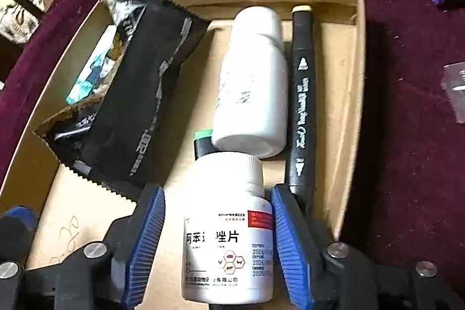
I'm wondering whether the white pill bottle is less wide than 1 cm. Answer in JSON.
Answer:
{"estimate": false}
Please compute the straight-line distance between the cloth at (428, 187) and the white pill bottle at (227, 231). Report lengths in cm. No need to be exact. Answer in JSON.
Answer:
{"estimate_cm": 10}
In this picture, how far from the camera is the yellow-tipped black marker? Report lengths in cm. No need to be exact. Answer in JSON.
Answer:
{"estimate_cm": 14}
